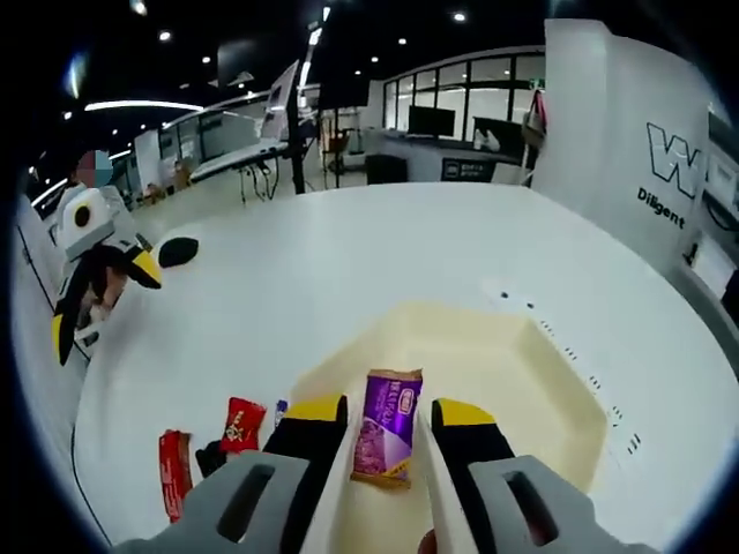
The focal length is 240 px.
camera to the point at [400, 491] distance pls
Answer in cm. Around 10.8 cm.
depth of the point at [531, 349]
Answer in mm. It's roughly 174 mm from the lens.
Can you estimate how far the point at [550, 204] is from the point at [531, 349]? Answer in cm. Roughly 66.9 cm.
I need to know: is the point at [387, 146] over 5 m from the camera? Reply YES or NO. NO
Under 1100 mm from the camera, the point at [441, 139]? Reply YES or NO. NO
